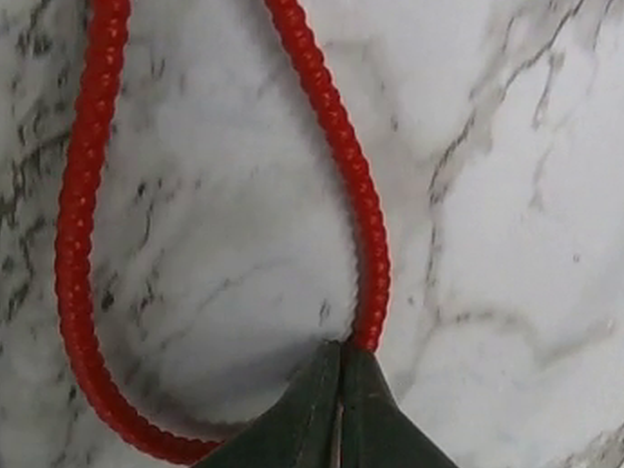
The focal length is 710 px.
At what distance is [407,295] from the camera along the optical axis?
6.02 inches

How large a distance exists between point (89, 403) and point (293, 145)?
0.06 m

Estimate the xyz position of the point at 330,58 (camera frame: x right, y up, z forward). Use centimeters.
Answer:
(0.3, 3.1, 12.8)

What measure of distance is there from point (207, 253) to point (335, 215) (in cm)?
2.6

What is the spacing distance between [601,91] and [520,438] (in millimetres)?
92

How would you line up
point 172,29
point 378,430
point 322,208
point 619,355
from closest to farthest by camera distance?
point 378,430
point 172,29
point 322,208
point 619,355

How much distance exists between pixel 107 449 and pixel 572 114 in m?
0.12

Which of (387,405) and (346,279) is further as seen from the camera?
(346,279)

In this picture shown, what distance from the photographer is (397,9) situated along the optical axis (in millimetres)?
129

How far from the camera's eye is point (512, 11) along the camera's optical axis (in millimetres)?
137

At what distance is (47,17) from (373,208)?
2.51 inches

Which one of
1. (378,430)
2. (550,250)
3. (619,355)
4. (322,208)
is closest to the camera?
(378,430)

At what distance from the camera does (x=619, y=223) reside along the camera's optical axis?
0.546 ft

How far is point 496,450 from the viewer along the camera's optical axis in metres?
0.18

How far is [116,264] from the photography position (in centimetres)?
12.9

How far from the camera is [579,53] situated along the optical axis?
14.5 cm

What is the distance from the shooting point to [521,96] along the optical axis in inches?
5.69

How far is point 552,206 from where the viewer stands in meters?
0.16

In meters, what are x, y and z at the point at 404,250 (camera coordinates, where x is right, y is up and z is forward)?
(0.020, -0.004, 0.148)

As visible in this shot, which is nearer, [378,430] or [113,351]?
[378,430]

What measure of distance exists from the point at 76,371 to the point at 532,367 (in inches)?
4.28

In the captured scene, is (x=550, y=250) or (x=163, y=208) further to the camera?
(x=550, y=250)

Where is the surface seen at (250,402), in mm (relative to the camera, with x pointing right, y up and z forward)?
(-13, -35, 149)
